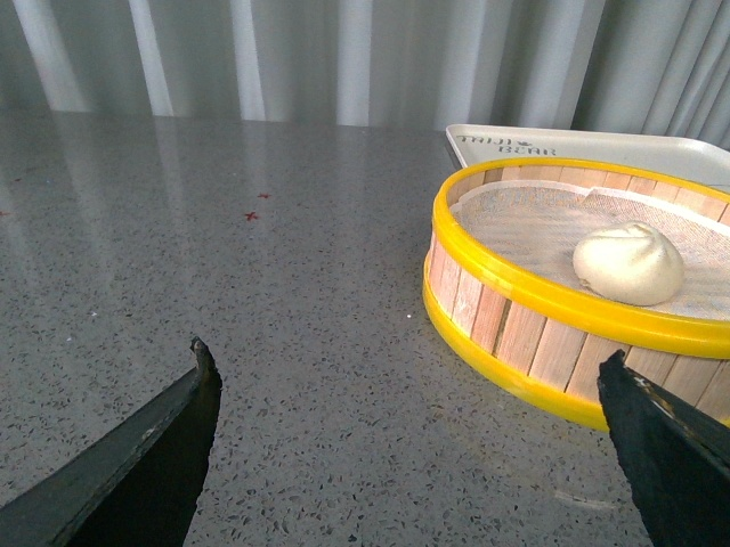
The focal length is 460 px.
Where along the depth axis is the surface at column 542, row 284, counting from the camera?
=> 205 millimetres
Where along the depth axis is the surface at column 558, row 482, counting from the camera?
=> 195 millimetres
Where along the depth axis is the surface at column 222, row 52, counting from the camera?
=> 666 millimetres
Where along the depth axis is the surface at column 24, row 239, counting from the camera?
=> 354 millimetres
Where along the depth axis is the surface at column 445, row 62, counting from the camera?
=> 677 millimetres
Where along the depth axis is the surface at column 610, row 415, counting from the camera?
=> 95 millimetres
